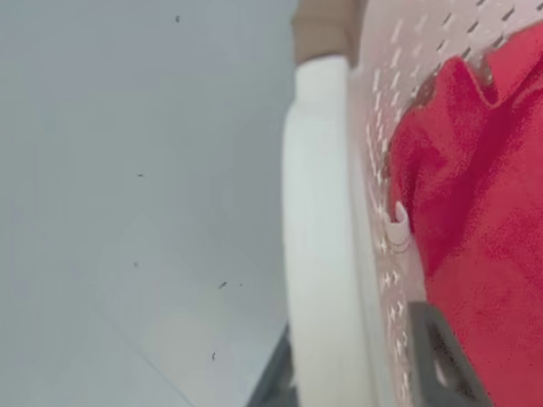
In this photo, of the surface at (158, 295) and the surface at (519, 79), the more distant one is the surface at (158, 295).
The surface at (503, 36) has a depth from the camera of 6.9 in.
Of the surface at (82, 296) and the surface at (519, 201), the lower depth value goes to the surface at (519, 201).
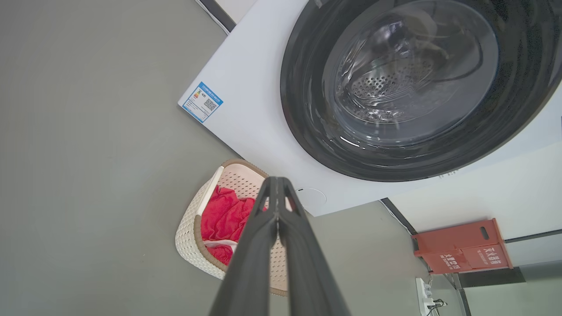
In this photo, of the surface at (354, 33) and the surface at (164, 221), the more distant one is the surface at (164, 221).
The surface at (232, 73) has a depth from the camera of 18.5 in.
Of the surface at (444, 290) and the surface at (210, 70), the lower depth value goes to the surface at (210, 70).
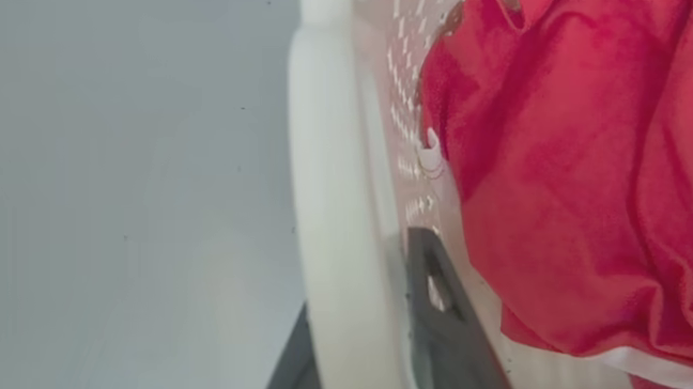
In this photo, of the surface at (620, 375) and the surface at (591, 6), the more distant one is the surface at (620, 375).
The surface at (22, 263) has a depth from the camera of 9.1 in.
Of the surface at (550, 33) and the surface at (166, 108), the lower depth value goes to the surface at (550, 33).
